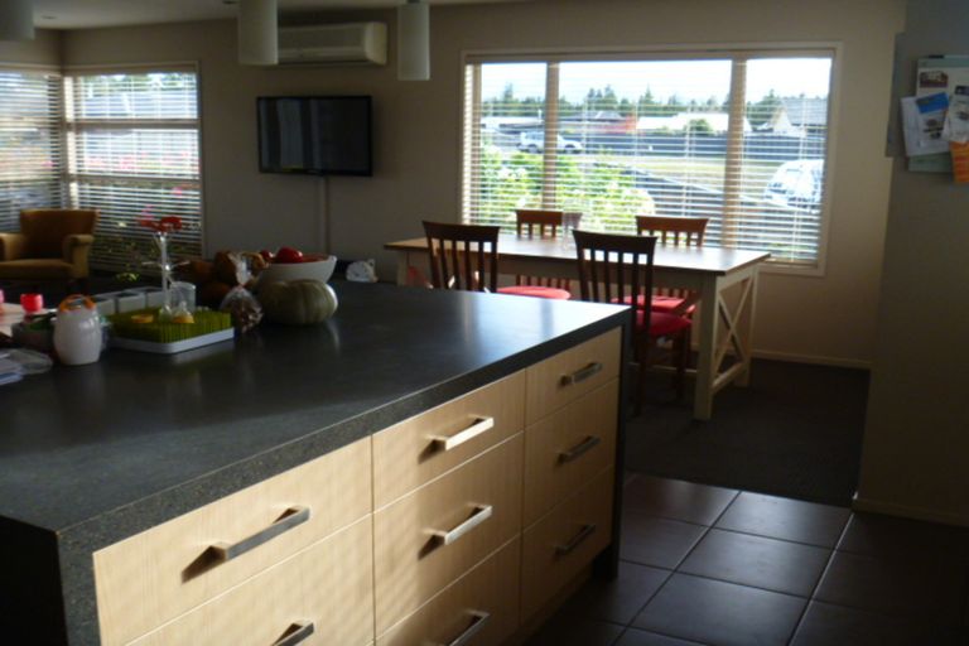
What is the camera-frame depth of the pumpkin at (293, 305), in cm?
251.7
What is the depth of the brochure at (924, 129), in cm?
334.5
